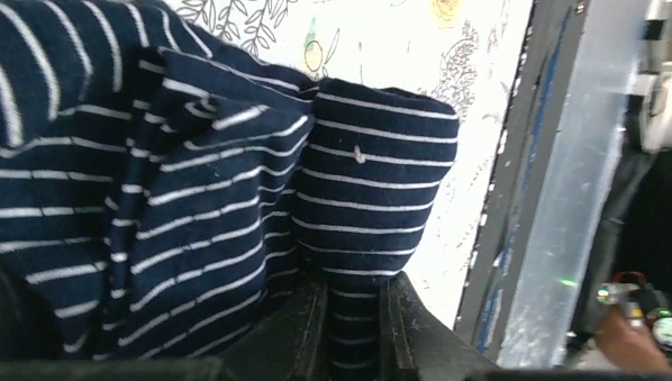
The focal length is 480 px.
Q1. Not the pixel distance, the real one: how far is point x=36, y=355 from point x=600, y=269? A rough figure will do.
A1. About 964 millimetres

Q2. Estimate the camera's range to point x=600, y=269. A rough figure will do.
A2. About 866 millimetres

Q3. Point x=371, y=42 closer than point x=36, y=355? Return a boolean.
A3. False

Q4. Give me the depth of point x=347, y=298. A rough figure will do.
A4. About 122 millimetres

